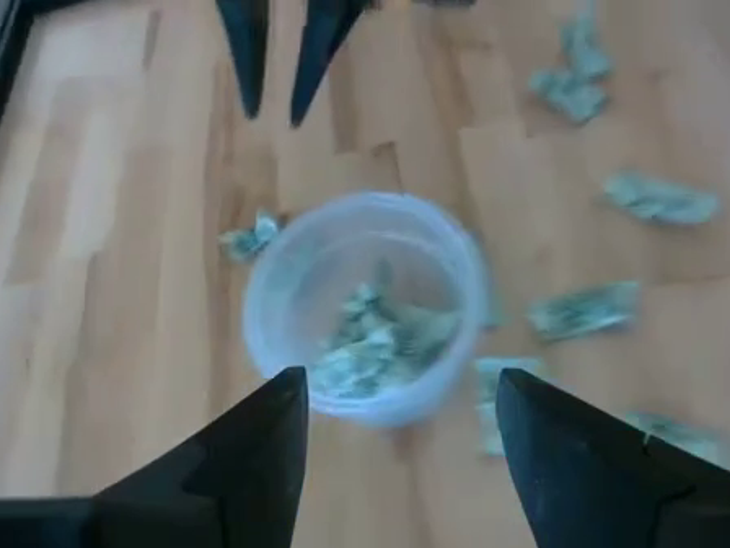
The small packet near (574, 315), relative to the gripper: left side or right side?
Right
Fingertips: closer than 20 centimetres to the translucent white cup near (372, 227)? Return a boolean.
True
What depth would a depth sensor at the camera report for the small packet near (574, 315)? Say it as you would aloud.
Twenty-eight centimetres
